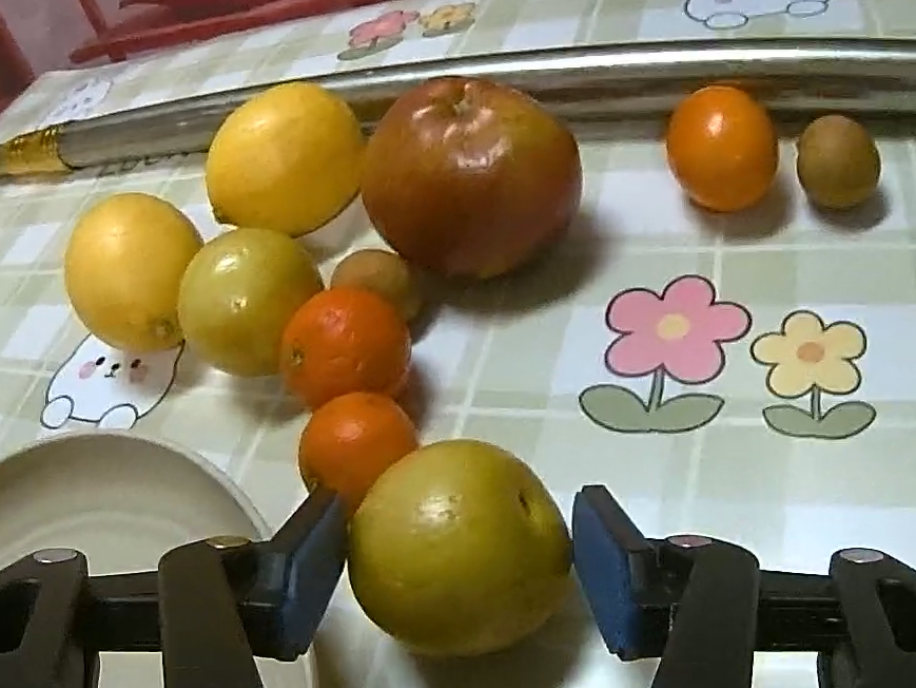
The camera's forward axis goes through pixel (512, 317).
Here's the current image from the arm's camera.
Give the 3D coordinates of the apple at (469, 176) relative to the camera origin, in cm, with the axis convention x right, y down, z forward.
(0.2, -4.1, 22.1)

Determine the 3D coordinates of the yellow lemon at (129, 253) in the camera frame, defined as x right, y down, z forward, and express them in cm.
(-11.5, -2.3, 25.3)

